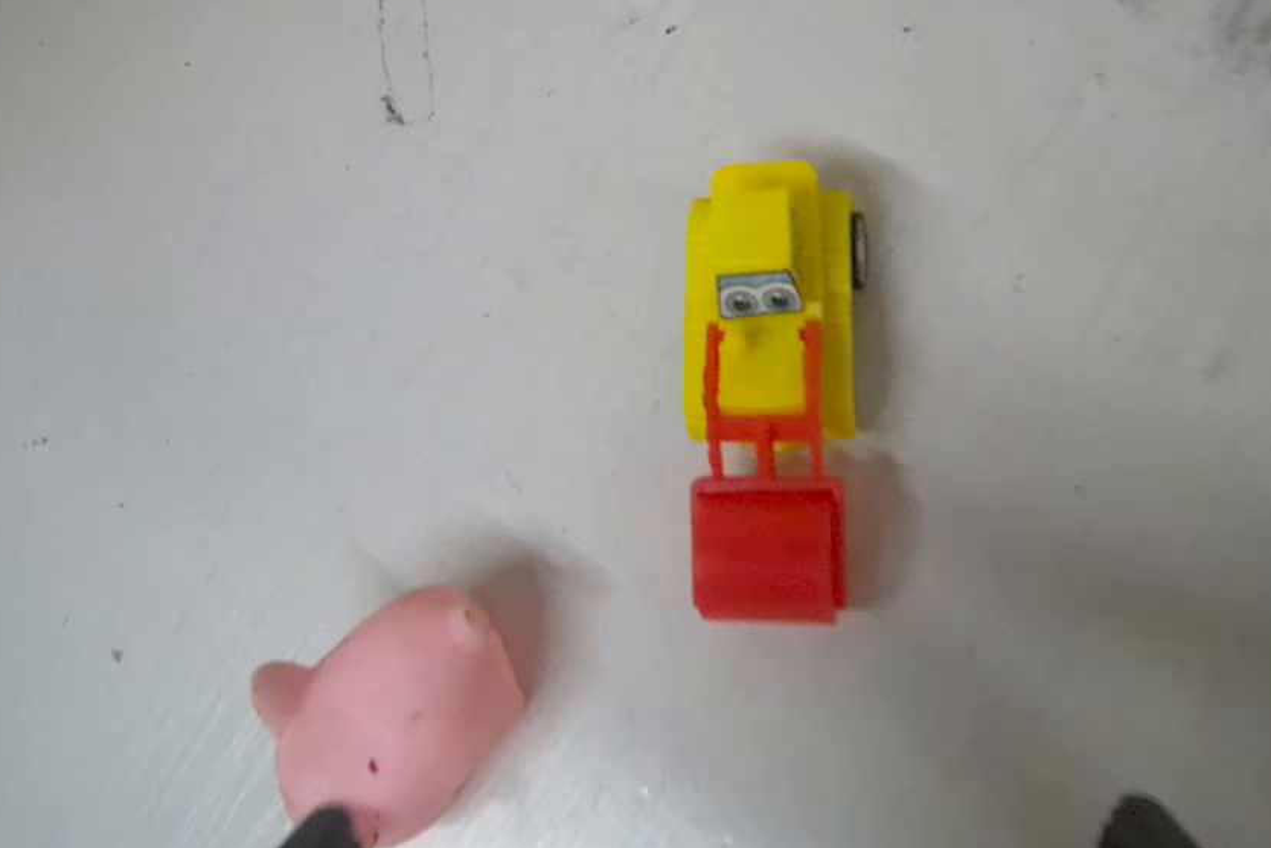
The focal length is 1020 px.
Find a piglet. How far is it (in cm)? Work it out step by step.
Position in the image: (384, 720)
Edges: (280, 780), (513, 664)
Apparent span = √((513 − 280)² + (780 − 664)²) = 260 px
Physical span ≈ 4.2 cm
Depth = focal length × physical span / apparent span = 1020 × 4.2 / 260 = 16.5 cm
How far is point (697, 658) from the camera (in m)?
0.181
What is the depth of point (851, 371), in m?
0.174
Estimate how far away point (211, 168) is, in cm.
25.3
